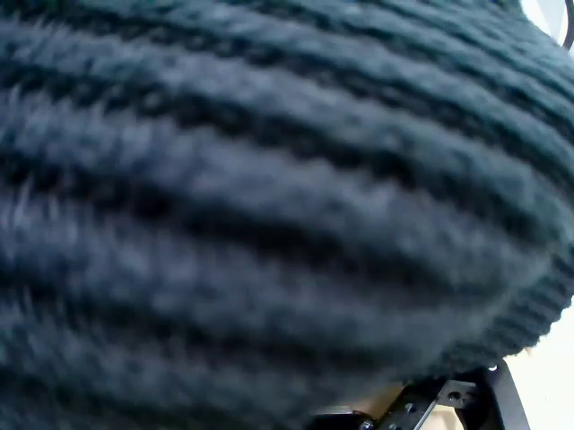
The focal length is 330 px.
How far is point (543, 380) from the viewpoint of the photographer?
0.663 feet
